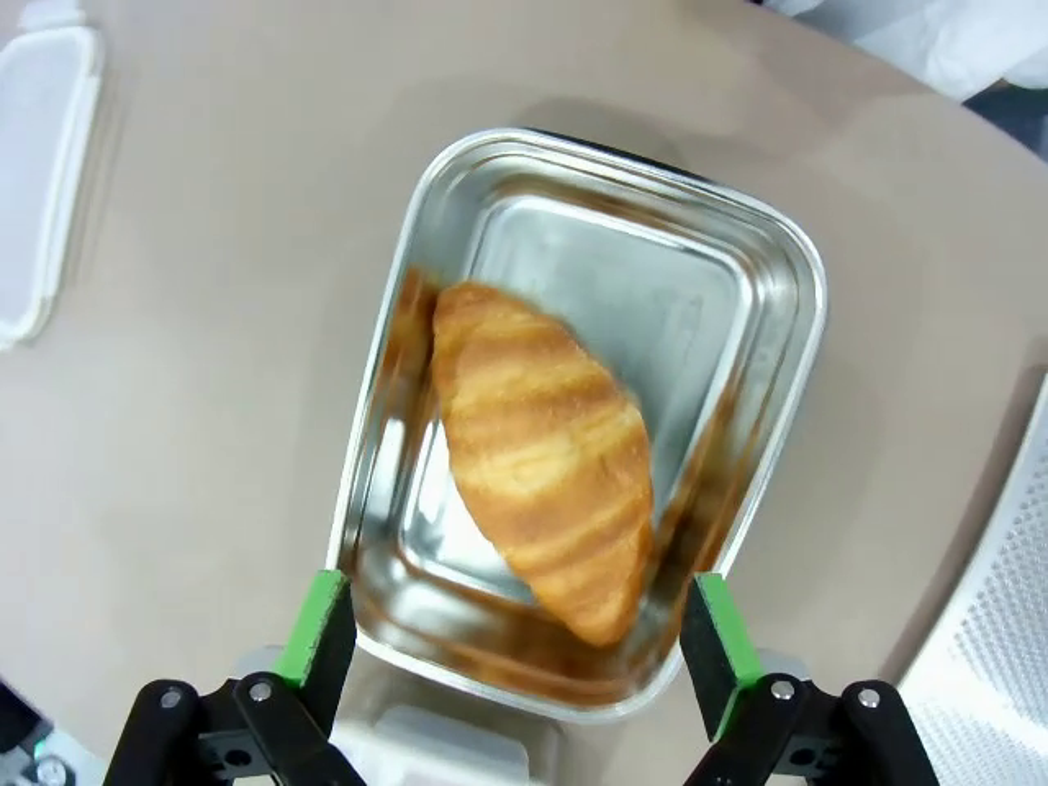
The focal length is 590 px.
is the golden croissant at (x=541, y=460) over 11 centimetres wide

no

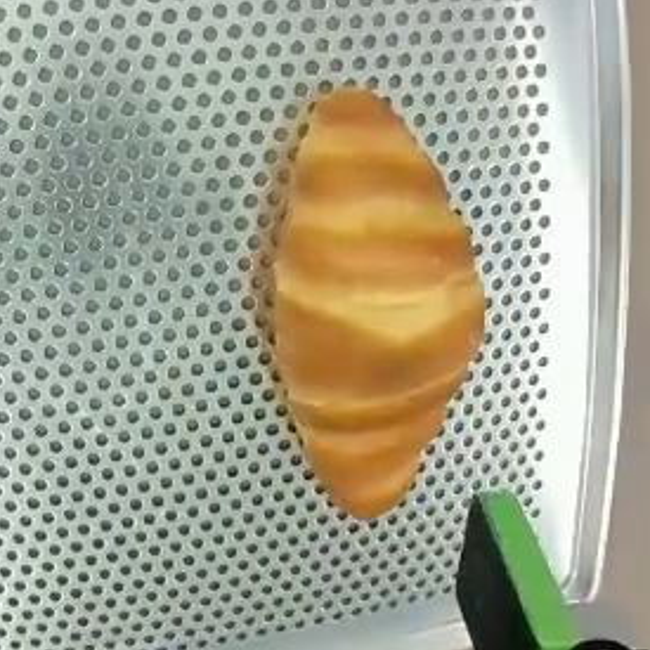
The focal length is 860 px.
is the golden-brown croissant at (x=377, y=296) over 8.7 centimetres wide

no

